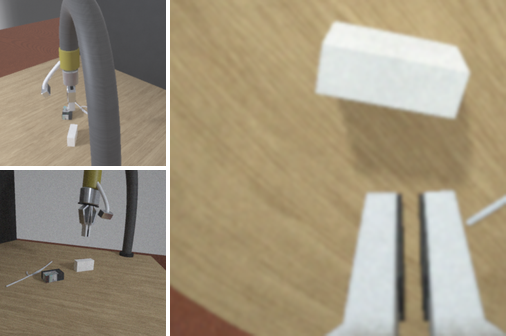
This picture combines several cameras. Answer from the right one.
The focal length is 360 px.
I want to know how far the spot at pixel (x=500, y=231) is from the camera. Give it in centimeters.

31.7 cm

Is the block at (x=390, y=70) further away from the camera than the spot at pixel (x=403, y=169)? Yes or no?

No

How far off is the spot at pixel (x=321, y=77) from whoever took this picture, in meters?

0.195 m

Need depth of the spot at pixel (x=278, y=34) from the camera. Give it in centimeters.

22.7 cm

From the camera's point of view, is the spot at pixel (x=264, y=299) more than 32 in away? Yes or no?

No

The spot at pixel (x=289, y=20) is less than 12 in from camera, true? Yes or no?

Yes

